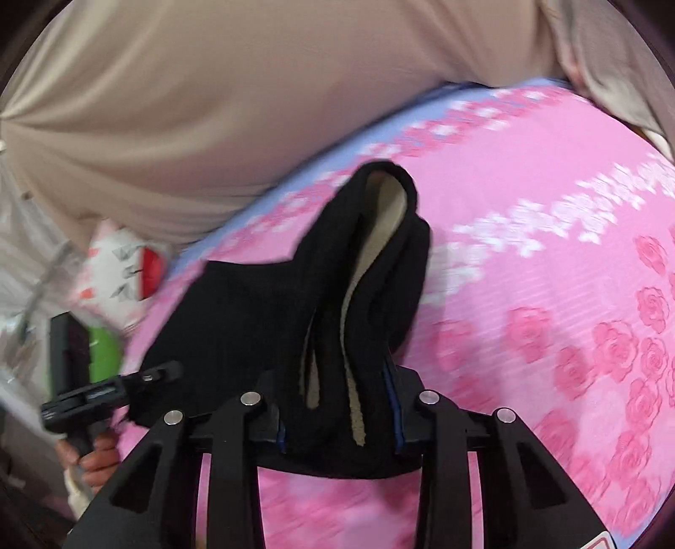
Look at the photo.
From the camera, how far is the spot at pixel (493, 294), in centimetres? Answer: about 16.1 centimetres
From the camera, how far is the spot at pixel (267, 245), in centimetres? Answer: about 41.1 centimetres
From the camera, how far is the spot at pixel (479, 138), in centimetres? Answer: about 27.2 centimetres
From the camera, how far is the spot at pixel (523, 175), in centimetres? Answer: about 19.9 centimetres
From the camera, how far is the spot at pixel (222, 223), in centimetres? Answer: about 68.7 centimetres
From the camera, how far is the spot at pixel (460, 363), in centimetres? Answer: about 14.5 centimetres
